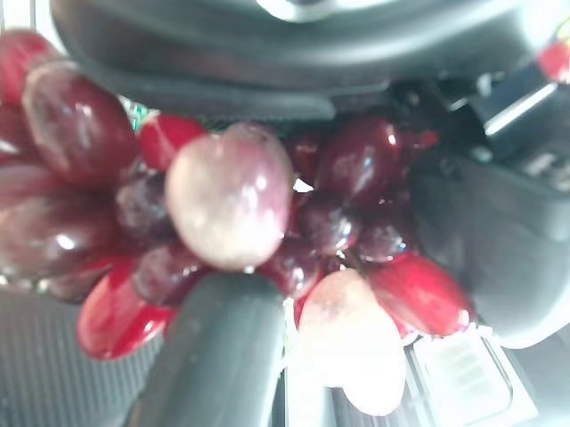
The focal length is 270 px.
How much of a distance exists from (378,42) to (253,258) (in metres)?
0.053

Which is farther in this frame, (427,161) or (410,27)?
(427,161)

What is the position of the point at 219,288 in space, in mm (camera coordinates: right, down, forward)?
(-19, 16, 66)

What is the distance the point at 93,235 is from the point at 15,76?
0.045 meters

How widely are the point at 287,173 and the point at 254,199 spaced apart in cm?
1.4

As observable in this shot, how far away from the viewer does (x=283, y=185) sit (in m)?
0.073

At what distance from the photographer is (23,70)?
6.7 cm

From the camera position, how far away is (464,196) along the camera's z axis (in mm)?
62

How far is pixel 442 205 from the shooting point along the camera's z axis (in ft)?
0.225

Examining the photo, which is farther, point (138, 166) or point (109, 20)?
point (138, 166)

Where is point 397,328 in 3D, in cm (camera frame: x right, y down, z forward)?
(3.4, 3.6, 9.4)

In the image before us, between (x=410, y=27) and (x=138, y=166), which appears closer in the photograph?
(x=410, y=27)

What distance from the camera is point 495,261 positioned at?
65 mm

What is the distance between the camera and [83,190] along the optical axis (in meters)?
0.074

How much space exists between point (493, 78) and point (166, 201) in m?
0.076

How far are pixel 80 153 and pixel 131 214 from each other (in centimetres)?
2.0

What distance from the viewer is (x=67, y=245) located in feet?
0.223

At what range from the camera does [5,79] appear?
67mm

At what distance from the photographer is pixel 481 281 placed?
0.231ft

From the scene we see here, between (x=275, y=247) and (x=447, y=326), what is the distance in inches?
2.08

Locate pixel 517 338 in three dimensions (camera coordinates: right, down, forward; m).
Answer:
(0.057, 0.030, 0.071)
